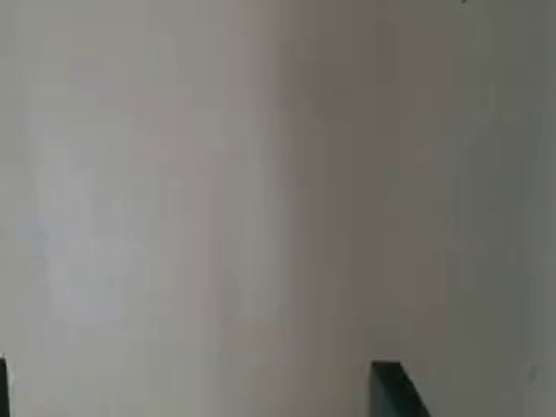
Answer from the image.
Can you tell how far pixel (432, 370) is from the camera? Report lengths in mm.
676
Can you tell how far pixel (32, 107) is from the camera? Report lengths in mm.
574
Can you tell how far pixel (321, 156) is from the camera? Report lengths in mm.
616
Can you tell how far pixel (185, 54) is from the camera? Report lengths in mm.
580
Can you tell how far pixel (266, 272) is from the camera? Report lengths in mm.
634
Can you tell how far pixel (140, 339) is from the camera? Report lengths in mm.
634
